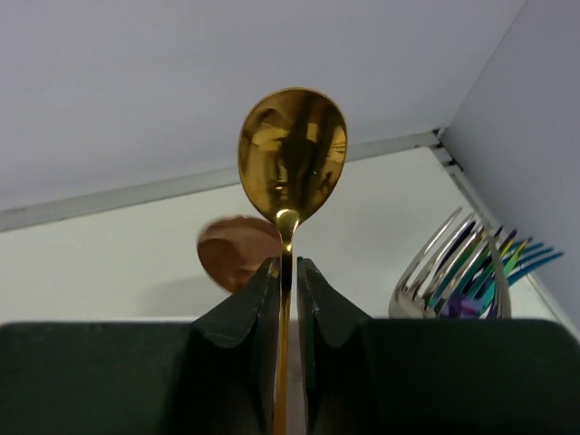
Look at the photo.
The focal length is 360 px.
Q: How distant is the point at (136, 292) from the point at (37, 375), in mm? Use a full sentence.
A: As the crow flies, the point at (37, 375) to the point at (136, 292) is 285 mm.
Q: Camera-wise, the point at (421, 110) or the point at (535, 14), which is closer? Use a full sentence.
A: Between the point at (421, 110) and the point at (535, 14), the one that comes first in depth is the point at (535, 14).
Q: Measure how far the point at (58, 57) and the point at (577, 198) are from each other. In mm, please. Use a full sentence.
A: The estimated distance from the point at (577, 198) to the point at (58, 57) is 448 mm.
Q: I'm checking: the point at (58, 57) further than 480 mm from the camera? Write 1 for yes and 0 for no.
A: 0
